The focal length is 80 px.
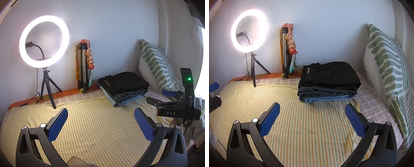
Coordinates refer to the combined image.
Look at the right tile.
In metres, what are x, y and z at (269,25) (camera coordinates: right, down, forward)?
(-0.253, -0.333, 0.338)

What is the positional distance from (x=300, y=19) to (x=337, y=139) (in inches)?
22.54

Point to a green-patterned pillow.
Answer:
[388, 71]

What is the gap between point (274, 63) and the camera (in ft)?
1.59

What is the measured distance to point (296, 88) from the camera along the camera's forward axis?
1.227ft

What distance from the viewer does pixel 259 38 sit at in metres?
0.31

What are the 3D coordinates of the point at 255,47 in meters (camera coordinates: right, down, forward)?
(-0.317, -0.188, 0.333)

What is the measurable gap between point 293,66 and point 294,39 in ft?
0.54

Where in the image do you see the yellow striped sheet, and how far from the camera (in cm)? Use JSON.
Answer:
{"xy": [305, 128], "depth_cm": 21.8}

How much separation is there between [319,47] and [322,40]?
50mm

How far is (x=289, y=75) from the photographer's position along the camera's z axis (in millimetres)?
484

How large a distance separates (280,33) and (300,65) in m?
0.25

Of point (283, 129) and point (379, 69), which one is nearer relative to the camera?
point (283, 129)

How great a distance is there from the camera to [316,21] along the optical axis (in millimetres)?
364

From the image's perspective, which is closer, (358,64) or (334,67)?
(334,67)

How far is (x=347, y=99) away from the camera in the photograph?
315 mm

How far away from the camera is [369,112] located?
0.828 feet

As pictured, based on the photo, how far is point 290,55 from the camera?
411 millimetres

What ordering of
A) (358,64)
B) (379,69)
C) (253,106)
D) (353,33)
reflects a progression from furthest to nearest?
(358,64) > (353,33) > (379,69) > (253,106)
